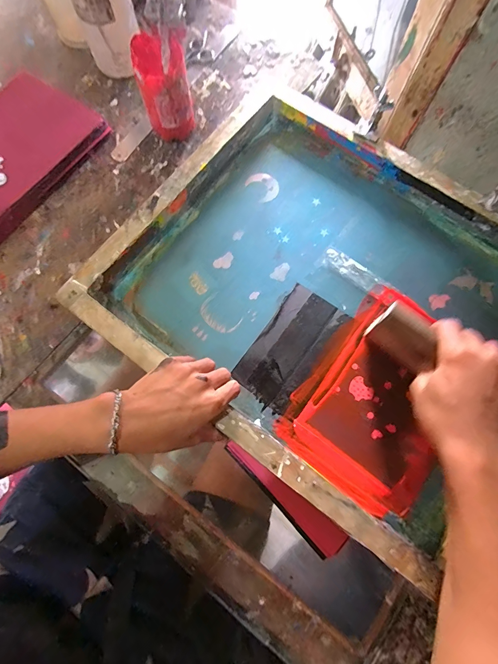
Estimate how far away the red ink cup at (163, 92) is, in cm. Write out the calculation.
Edge pixels: (152, 32), (171, 141)
Actual size ≈ 15.7 cm
Size in the image = sqrt((171 - 152)^2 + (141 - 32)^2) = 111 px
Focal length ≈ 340 px
Distance from the camera = focal length * actual size / size in the image = 340 * 15.7 / 111 = 48.1 cm
